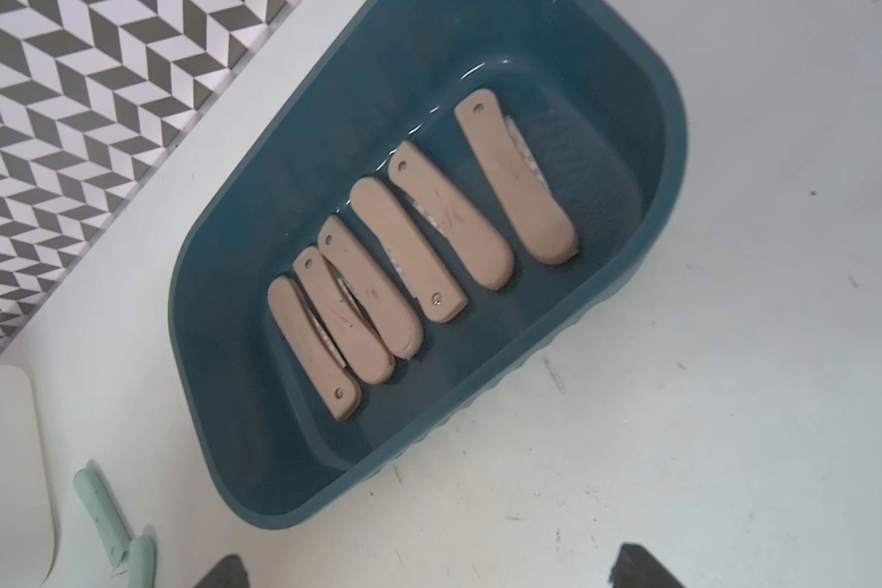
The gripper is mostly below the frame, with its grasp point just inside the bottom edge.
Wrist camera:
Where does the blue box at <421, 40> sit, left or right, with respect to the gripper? right
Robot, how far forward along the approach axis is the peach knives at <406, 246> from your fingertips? 17.5 centimetres
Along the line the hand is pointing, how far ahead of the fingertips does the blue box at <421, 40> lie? 20.7 centimetres
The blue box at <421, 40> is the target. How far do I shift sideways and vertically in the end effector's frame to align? right: 1.3 centimetres, up: 10.2 centimetres
